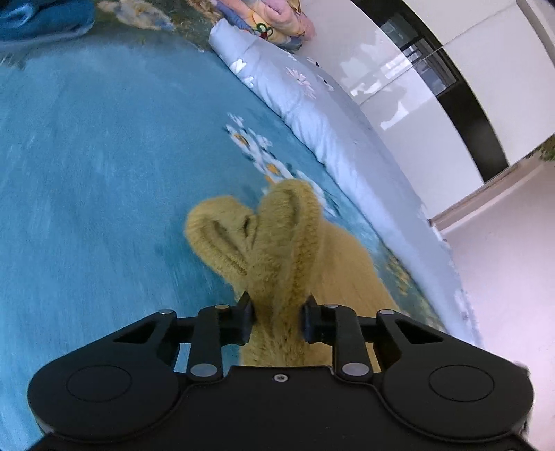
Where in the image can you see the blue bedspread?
(87, 173)

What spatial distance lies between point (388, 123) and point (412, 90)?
30.3cm

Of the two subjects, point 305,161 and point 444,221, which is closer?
point 305,161

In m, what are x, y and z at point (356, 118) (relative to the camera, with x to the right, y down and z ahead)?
(0.335, -0.511, 1.052)

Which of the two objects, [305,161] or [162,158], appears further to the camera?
[305,161]

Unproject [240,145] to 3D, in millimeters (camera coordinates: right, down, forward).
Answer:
(-56, -118, 336)

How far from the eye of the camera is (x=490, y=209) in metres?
2.60

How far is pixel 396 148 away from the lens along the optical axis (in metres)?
1.62

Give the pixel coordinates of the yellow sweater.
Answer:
(291, 250)

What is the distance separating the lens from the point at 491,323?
66.75 inches

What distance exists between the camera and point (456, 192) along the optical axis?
1.62m

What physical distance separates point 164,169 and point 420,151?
181.4 cm

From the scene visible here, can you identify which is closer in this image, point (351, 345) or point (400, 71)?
point (351, 345)

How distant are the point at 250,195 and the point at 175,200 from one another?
0.10 m

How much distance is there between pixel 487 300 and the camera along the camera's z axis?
188.1 cm

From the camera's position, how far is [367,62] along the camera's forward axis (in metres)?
1.36

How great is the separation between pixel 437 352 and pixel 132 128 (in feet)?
0.89

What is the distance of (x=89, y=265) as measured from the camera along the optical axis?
0.12 meters

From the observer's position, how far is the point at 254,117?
41.4 cm
